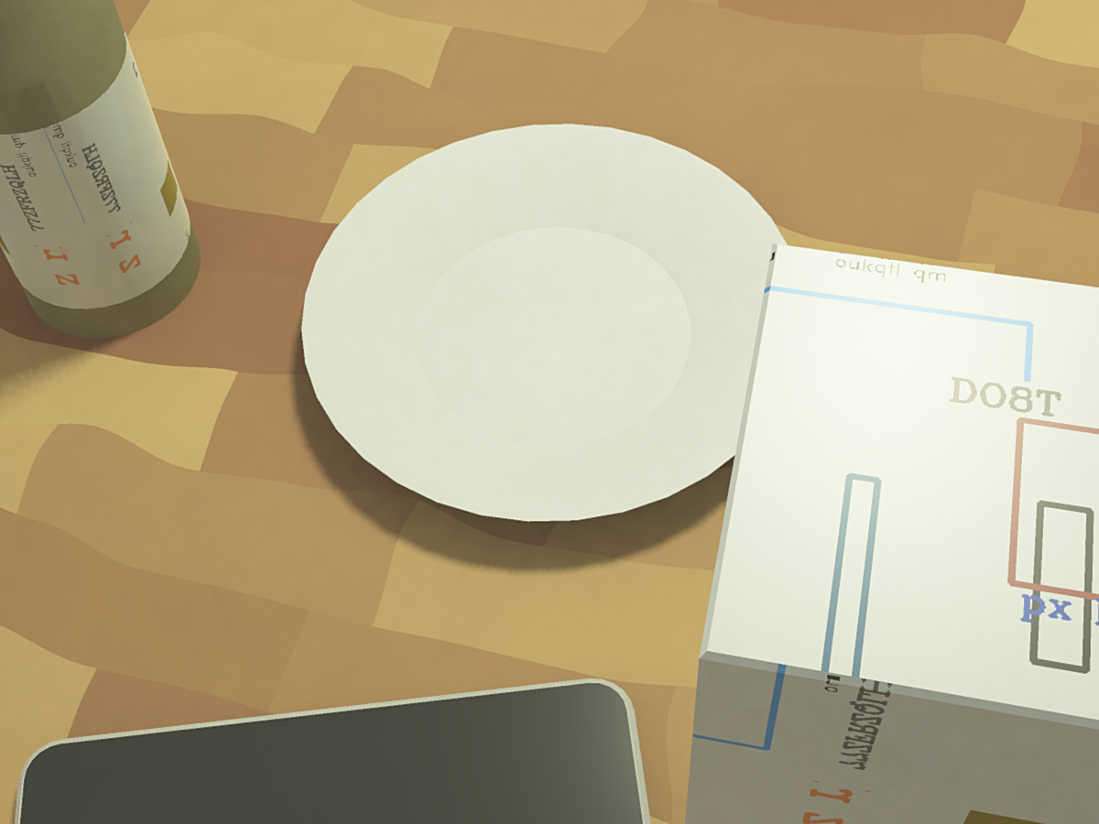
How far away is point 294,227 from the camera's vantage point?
506 millimetres

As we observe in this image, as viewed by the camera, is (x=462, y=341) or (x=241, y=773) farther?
(x=462, y=341)

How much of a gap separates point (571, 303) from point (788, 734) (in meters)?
0.295

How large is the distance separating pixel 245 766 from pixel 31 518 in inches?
4.25

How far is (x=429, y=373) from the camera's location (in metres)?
0.465

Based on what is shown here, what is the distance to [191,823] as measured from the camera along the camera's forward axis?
0.385 m

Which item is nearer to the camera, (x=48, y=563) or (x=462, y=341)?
(x=48, y=563)

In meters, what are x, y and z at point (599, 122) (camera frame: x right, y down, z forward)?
(0.017, -0.098, 0.527)

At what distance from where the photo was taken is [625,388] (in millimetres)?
459

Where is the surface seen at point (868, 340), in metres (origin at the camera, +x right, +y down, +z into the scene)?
(0.042, -0.009, 0.205)

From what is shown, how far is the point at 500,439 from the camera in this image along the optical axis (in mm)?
450

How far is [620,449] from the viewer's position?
0.441m

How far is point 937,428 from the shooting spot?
0.644 feet

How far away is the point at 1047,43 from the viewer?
539 millimetres

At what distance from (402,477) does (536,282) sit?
8.7 cm

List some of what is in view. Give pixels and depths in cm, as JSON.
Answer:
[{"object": "plate", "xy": [542, 321], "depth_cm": 47.4}]

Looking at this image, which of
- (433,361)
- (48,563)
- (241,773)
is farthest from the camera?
(433,361)

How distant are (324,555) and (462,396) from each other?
6.3 cm
